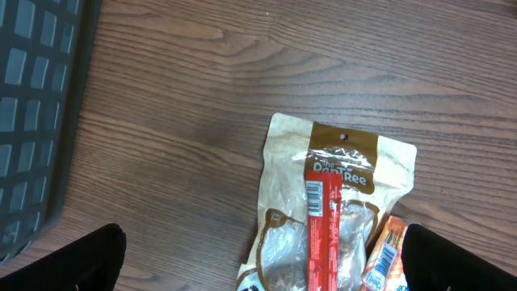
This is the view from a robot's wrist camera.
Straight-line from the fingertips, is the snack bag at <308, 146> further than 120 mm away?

Yes

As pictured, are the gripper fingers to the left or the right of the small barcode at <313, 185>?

Left

